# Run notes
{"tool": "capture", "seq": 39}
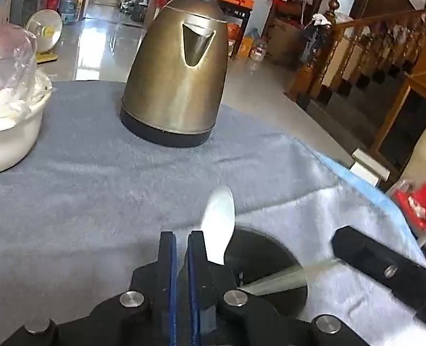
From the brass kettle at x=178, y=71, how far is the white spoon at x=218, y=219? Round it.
about 0.3 meters

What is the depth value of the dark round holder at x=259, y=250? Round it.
about 0.2 meters

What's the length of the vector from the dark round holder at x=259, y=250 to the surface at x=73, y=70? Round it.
about 2.4 meters

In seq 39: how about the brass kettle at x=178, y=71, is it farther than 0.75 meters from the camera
no

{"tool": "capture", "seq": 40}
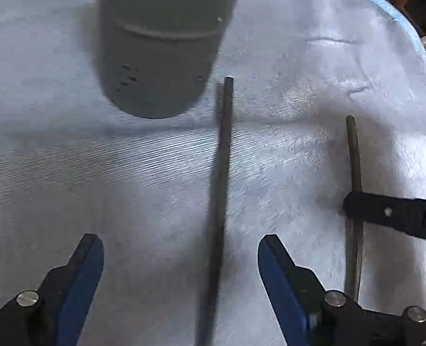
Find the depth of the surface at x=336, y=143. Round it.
about 0.2 meters

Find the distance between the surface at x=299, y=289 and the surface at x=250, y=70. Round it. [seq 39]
about 3.8 meters

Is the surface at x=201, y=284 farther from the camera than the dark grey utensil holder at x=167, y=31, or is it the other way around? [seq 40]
the surface at x=201, y=284

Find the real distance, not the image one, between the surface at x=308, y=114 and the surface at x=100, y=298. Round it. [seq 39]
about 3.0 meters

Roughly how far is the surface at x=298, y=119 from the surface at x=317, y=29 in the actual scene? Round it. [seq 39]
about 1.0 meters

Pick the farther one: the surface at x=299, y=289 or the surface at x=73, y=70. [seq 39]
the surface at x=73, y=70

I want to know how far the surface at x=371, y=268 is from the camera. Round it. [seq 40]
about 0.2 meters

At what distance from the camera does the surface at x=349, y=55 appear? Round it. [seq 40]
about 0.3 meters

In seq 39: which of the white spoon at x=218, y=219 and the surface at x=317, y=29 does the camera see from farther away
the surface at x=317, y=29

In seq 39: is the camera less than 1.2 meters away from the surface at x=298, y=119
no

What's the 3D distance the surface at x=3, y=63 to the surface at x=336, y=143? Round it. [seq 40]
about 0.3 meters

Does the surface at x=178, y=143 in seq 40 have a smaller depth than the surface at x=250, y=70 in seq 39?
yes

